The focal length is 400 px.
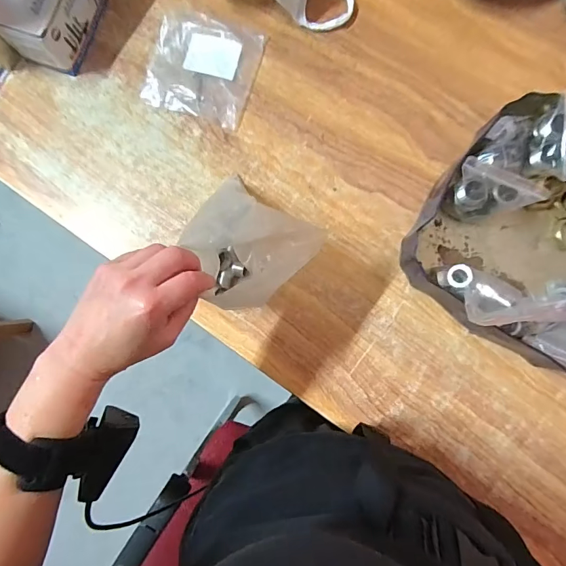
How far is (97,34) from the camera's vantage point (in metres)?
0.542

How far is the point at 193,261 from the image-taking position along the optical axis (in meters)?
0.310

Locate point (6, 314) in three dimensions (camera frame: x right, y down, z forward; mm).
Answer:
(-957, 108, 1320)

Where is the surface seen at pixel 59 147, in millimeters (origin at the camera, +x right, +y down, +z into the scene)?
(-309, -187, 532)

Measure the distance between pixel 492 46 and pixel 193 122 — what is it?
390 millimetres

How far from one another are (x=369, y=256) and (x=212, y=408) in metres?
0.939

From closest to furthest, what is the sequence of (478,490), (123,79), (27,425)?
(27,425) < (478,490) < (123,79)

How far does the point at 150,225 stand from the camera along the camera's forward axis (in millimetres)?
517

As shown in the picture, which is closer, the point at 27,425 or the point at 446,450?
the point at 27,425

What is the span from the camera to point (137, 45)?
1.749 ft

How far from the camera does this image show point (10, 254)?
1.351 metres

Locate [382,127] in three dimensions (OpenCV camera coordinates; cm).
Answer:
(12.4, -19.6, 51.2)

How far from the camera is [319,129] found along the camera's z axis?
51.5cm

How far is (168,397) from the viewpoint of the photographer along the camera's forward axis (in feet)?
4.156

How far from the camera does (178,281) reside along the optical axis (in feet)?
0.941

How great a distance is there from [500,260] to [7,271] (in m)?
1.489

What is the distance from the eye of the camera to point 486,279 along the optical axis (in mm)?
456

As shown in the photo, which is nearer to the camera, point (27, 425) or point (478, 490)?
point (27, 425)

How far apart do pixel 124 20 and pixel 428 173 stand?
18.19 inches

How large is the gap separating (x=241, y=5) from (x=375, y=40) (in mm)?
184

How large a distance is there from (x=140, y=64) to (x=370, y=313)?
1.474 feet

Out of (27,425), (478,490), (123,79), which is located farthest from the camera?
(123,79)
